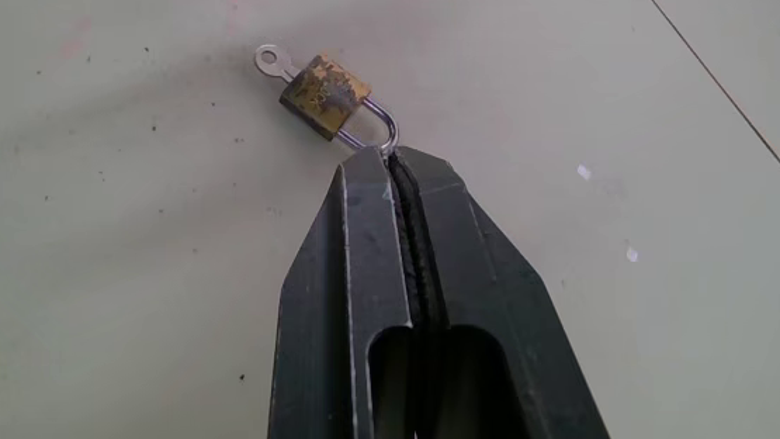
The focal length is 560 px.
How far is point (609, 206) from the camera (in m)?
0.184
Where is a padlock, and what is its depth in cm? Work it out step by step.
Location: (325, 93)
Opposite edges: (307, 124), (345, 71)
Span in pixels = √((345 − 307)² + (124 − 71)²) = 65 px
Physical span ≈ 2.1 cm
Depth = focal length × physical span / span in pixels = 560 × 2.1 / 65 = 18.1 cm
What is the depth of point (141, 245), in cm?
14.1
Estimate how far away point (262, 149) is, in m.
0.164
